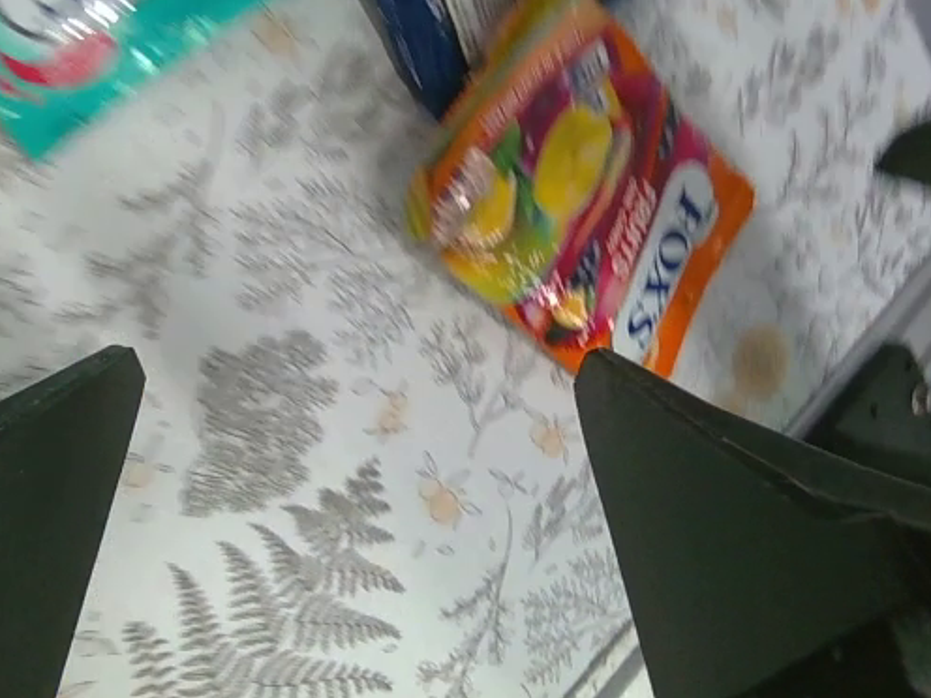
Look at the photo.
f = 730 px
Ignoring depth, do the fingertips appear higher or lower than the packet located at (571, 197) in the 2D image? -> lower
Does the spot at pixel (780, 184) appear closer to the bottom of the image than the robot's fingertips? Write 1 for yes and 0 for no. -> 0
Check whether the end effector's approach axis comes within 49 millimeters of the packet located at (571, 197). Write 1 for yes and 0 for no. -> 0
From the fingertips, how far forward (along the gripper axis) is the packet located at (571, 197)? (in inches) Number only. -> 4.9
